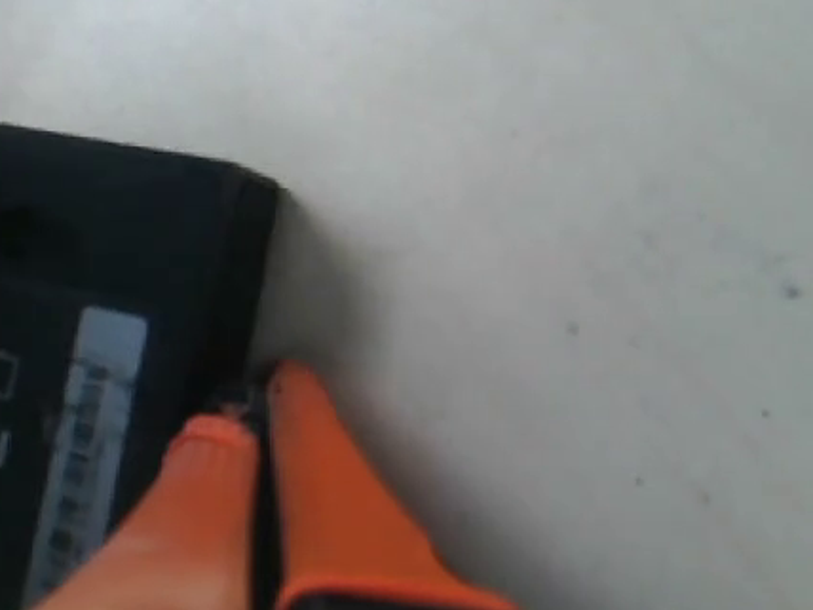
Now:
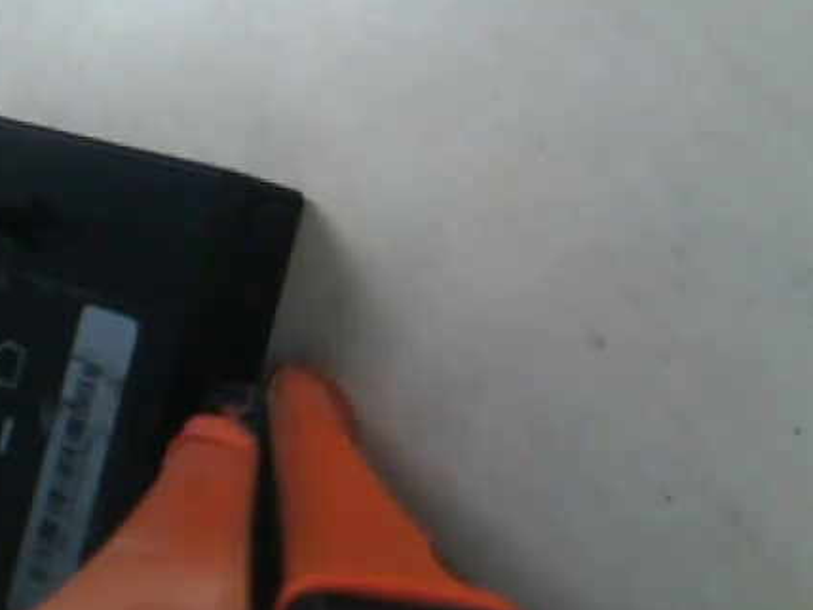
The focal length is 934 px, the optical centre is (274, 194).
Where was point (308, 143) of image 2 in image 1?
[289, 136]
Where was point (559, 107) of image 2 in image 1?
[535, 99]
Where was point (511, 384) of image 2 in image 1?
[489, 373]
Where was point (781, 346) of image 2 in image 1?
[751, 333]
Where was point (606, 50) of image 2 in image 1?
[581, 42]
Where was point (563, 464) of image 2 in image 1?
[539, 451]
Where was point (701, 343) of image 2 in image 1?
[674, 330]
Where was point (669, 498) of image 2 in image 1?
[643, 483]
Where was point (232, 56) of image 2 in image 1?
[213, 50]
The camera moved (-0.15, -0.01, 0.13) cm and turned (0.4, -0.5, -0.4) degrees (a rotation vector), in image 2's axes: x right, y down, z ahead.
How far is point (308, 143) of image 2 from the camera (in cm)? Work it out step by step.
In image 1: (289, 136)
Lens distortion: small
With the camera's turn undone = (289, 136) rotated by (-0.4, 0.5, 0.4) degrees = (298, 143)
Parallax in x = 298 − 308 = -10 px
Pixels from centre = 298 − 274 = 24 px
Depth = (focal length × move right − pixels from centre × move ahead) / parallax = (934 × (-0.15) − 24 × 0.13) / (-10) = (-140.1 − 3.12) / (-10) = -143.22 / (-10) = 14.3 cm
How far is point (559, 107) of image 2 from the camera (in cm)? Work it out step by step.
In image 1: (535, 99)
Lens distortion: small
With the camera's turn undone = (535, 99) rotated by (-0.4, 0.5, 0.4) degrees = (544, 107)
Parallax in x = 544 − 559 = -15 px
Pixels from centre = 544 − 274 = 270 px
Depth = (focal length × move right − pixels from centre × move ahead) / parallax = (934 × (-0.15) − 270 × 0.13) / (-15) = (-140.1 − 35.1) / (-15) = -175.2 / (-15) = 11.7 cm
